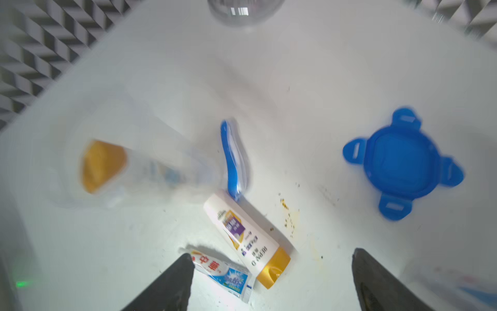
Q: Quick check: fingertips to the gold cap at pixel 277,264, along the approach axis, how far, in mm?
A: 64
Q: I'm aiming for the gold cap at pixel 277,264: left or right from here?
A: right
Q: How far should the fingers shift up or down, in the wrist frame, to be in line with the gold cap at pixel 277,264, in mm?
A: down 95
